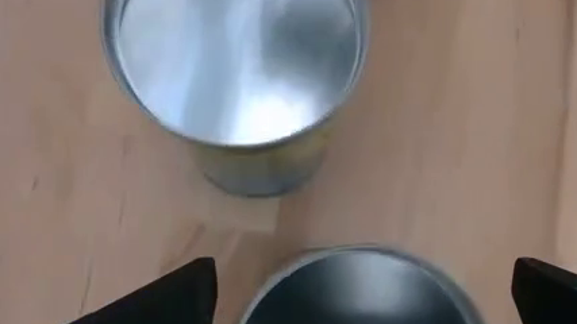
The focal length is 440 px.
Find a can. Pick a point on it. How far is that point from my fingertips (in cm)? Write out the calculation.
Where the fingertips would meet: at (372, 273), depth ~ 10.9 cm
Can: at (235, 29), depth ~ 11.6 cm
Ahead = object depth - fingertip depth = 11.6 - 10.9 = 0.7 cm
Right of the fingertips ~ -3.6 cm
Down from the fingertips ~ -6.4 cm
Total distance = sqrt(ahead**2 + right**2 + down**2) = sqrt(0.7**2 + (-3.6)**2 + (-6.4)**2) = 7.4 cm
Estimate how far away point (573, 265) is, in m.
0.22
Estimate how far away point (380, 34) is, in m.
0.22
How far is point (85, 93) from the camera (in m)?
0.20
